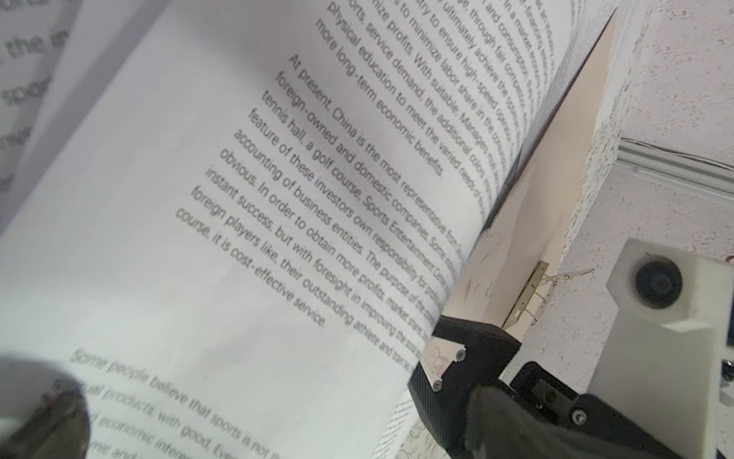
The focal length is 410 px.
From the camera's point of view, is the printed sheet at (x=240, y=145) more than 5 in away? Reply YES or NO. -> NO.
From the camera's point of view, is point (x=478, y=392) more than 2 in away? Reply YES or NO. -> YES.
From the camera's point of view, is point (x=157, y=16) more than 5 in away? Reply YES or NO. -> NO.
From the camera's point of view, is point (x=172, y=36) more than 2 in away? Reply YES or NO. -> YES.
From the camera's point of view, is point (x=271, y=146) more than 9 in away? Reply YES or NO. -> NO.
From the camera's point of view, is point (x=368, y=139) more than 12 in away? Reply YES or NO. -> NO.
